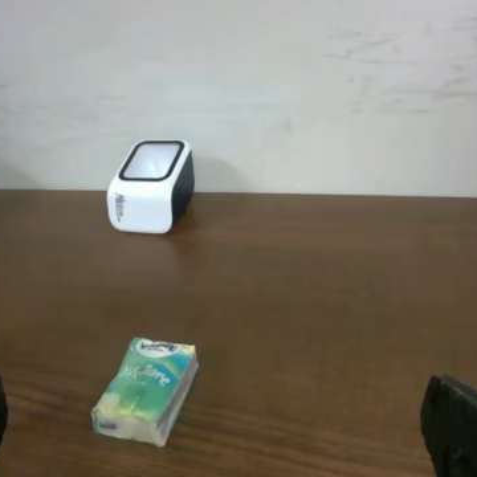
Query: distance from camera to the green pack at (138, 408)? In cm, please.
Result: Approximately 27.7 centimetres.
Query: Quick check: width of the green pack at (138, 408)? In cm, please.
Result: 5.0 centimetres wide.
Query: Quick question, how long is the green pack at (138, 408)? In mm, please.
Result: Maybe 71 millimetres.
